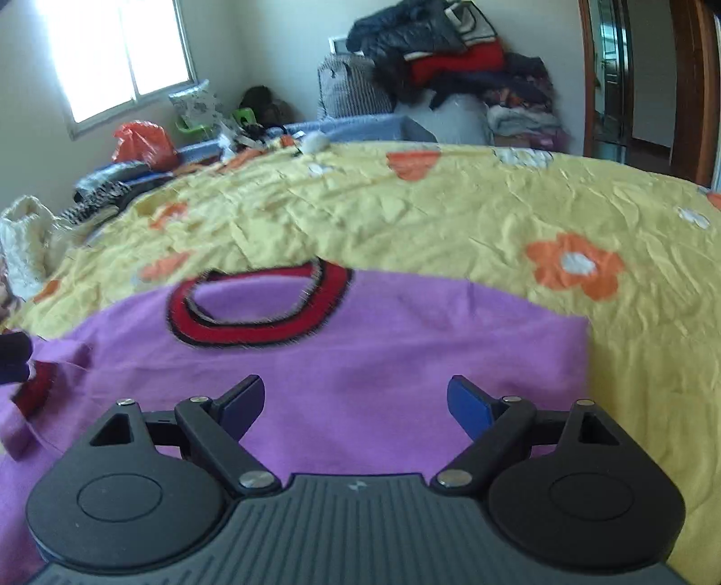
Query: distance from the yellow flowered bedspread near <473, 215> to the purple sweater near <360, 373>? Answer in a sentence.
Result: The purple sweater near <360, 373> lies at a distance from the yellow flowered bedspread near <473, 215> of about 229 mm.
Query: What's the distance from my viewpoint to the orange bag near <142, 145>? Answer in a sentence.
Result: From the lens, the orange bag near <142, 145> is about 1145 mm away.
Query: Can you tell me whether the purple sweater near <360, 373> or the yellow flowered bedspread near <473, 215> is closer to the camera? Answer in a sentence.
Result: Out of the purple sweater near <360, 373> and the yellow flowered bedspread near <473, 215>, closest to the camera is the purple sweater.
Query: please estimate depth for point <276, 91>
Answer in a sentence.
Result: Seen from the camera, point <276, 91> lies at a depth of 2480 mm.
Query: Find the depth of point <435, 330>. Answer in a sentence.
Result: From the lens, point <435, 330> is about 206 mm away.
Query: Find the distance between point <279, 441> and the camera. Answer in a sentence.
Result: The z-distance from the camera to point <279, 441> is 162 mm.
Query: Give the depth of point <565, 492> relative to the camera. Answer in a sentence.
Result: The picture puts point <565, 492> at a depth of 45 mm.
